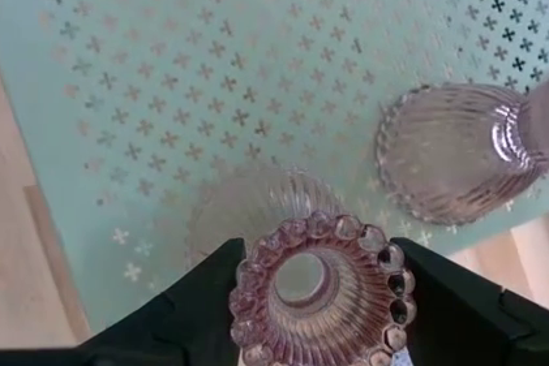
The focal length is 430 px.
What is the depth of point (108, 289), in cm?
17.3
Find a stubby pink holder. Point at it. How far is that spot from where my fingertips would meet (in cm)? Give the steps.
Where the fingertips would meet: at (328, 261), depth ≈ 10.9 cm
Stubby pink holder: at (318, 341), depth ≈ 9.0 cm
Forward = object depth - fingertip depth = 9.0 - 10.9 = -1.9 cm
Right of the fingertips ≈ -0.4 cm
Down from the fingertips ≈ 1.4 cm
Straight-line distance = √(forward² + right² + down²) = √((-1.9)² + (-0.4)² + 1.4²) = 2.4 cm
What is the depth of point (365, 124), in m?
0.201
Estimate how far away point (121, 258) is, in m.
0.175
